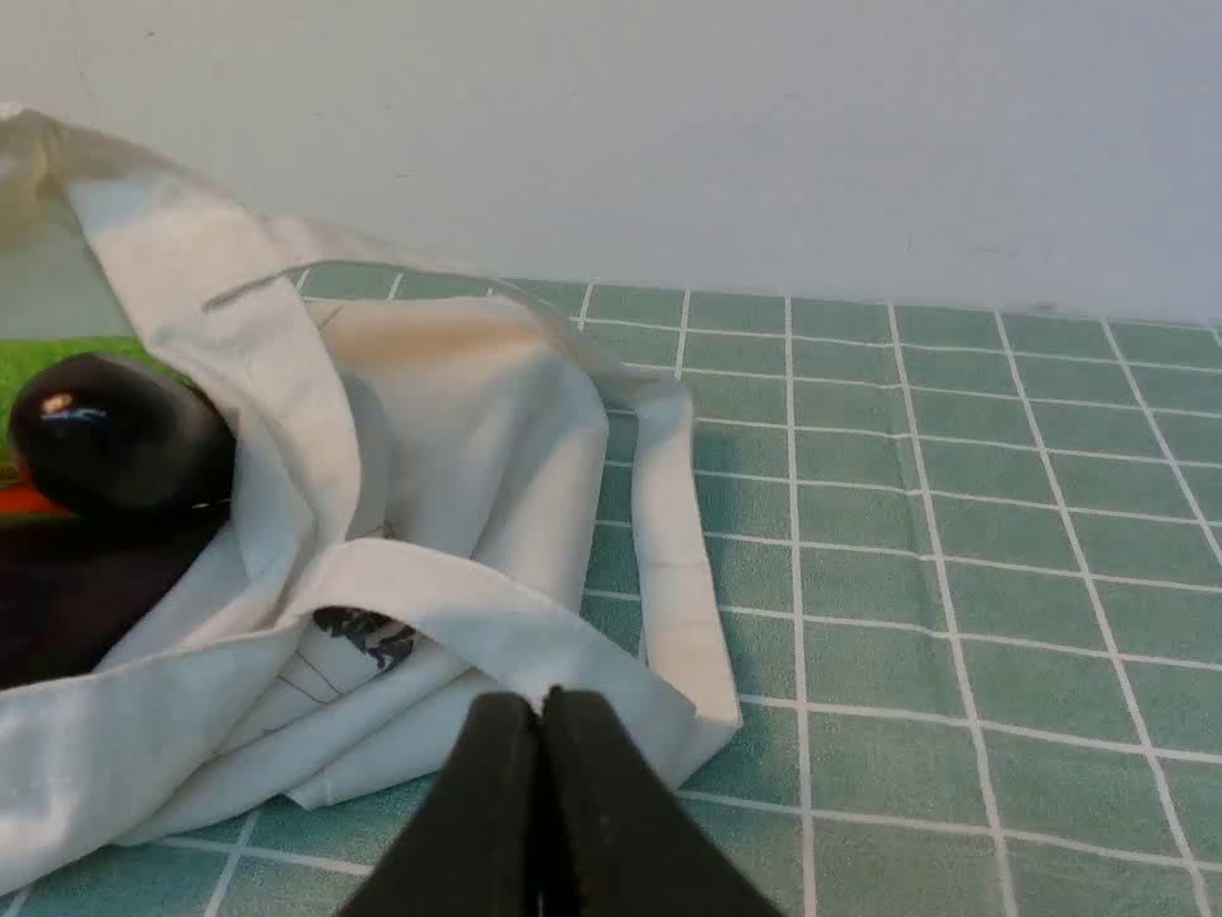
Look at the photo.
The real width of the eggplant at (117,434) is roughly 1.6 inches.
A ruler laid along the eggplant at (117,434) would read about 2.4 inches.
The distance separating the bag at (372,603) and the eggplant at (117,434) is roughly 3.0 inches.
